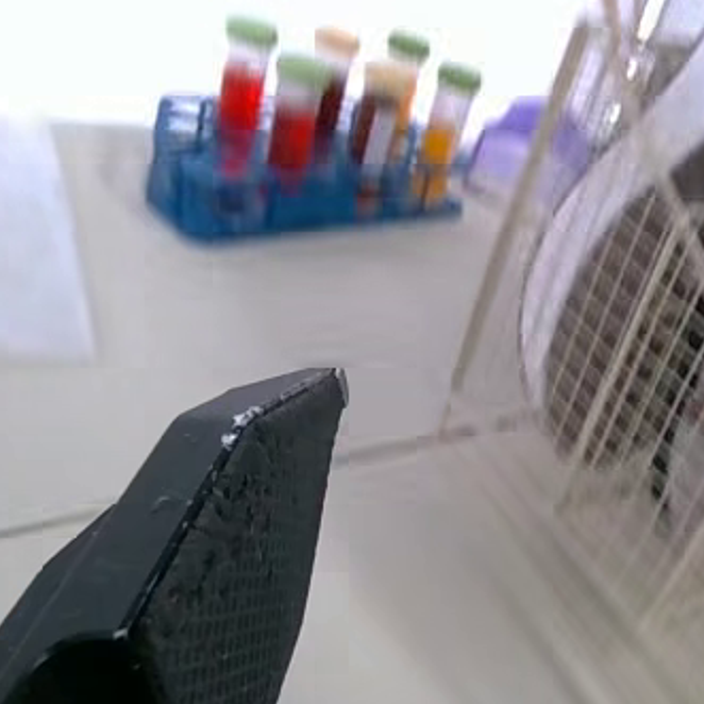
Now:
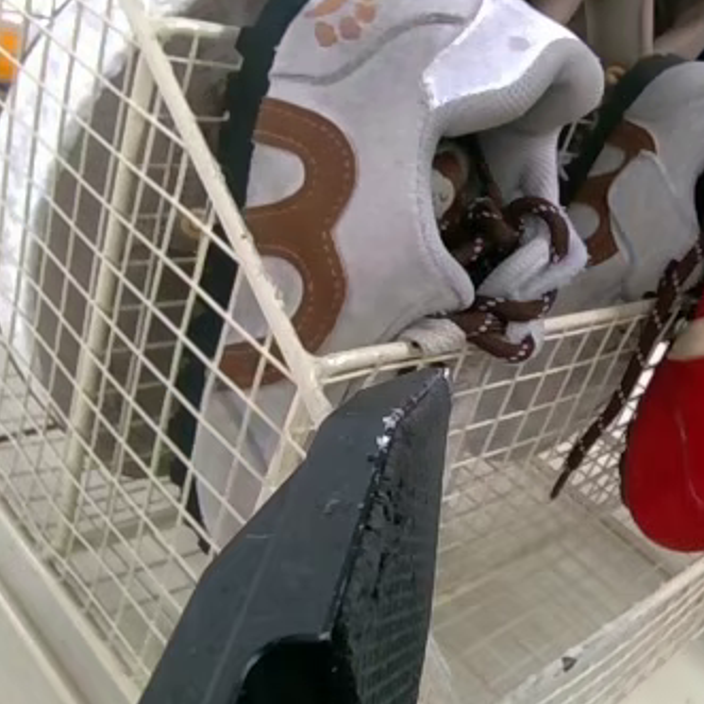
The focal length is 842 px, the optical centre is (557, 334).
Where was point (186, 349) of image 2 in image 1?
[676, 394]
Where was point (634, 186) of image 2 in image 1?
out of view
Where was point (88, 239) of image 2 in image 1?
[613, 323]
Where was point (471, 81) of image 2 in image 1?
out of view
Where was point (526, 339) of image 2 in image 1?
out of view
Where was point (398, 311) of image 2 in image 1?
out of view
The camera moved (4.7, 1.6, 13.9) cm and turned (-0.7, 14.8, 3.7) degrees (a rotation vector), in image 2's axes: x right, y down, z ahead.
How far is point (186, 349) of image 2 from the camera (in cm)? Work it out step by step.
Match in image 1: (676, 394)
Lens distortion: small
Corrected for the turn = (676, 394) rotated by (0.7, -14.8, -3.7) degrees = (461, 383)
Parallax in x = 461 - 186 = 275 px
Pixels from centre = 461 - 557 = -96 px
Depth = (focal length · move right - pixels from centre · move ahead) / parallax = (842 · 4.7 - (-96) · 13.9) / 275 = (3957.4 - (-1334.4)) / 275 = 5291.8 / 275 = 19.2 cm
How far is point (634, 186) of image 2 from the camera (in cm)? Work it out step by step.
Match in image 1: out of view, so can't triangulate
Depth ≈ 27.4 cm
